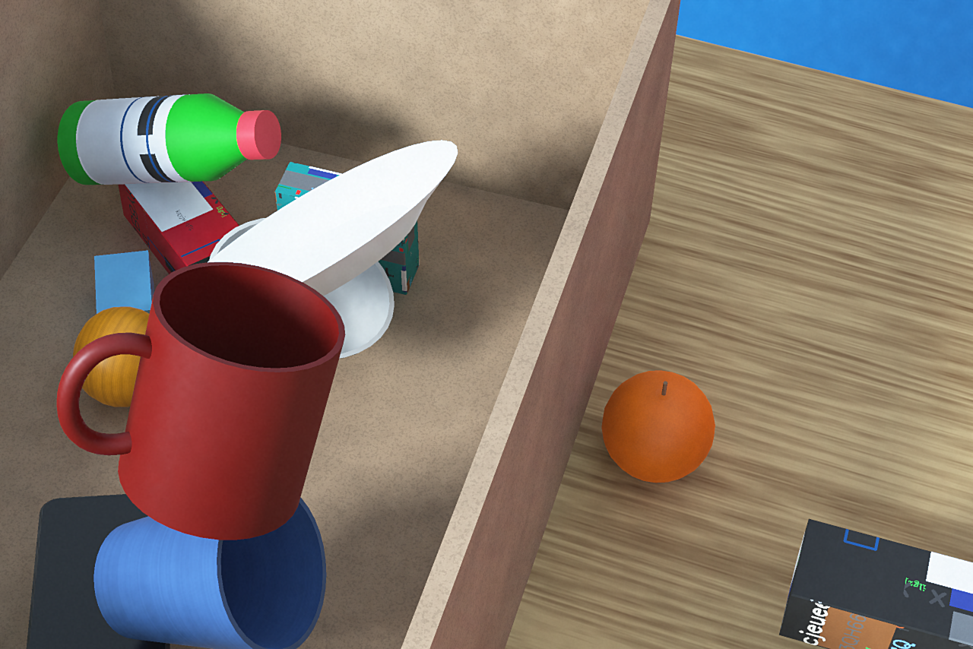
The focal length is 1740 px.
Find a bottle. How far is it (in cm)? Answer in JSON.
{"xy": [162, 139], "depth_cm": 106.9}
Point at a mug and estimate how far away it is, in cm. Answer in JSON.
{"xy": [213, 411], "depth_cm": 76.2}
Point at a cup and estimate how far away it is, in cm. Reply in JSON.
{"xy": [187, 591], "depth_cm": 82.4}
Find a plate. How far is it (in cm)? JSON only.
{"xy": [347, 219], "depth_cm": 102.3}
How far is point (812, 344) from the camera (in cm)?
111.5
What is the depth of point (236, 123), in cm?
106.3
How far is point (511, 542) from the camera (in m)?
0.881
